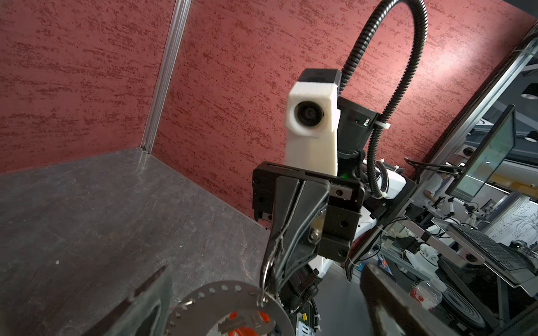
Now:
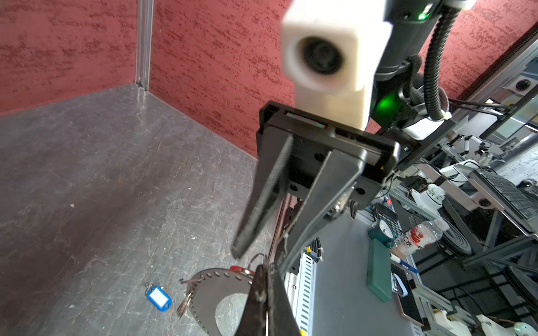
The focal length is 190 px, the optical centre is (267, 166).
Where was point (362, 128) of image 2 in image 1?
[335, 174]
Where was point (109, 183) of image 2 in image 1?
[99, 239]
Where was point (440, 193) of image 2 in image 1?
[433, 253]
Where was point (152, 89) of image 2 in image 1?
[154, 152]
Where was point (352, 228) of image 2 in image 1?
[350, 292]
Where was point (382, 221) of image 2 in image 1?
hidden
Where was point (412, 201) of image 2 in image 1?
[408, 263]
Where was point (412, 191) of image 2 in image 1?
[406, 251]
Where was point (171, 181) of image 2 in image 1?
[163, 238]
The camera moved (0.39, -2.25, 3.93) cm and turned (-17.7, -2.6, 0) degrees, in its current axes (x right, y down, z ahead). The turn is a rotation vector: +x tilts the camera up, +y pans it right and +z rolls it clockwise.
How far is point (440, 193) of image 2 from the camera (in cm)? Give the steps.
Match in image 1: (433, 253)
Lens distortion: small, but non-square pixels can throw off triangulation
Estimated depth ≈ 109.3 cm
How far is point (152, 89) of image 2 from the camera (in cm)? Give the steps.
Match in image 1: (154, 152)
Lens distortion: small
With the camera's turn undone = (154, 152) rotated by (17.7, 2.6, 0) degrees = (158, 91)
Parallax in x = 158 - 152 = 6 px, too small to triangulate
Estimated depth ≈ 81.6 cm
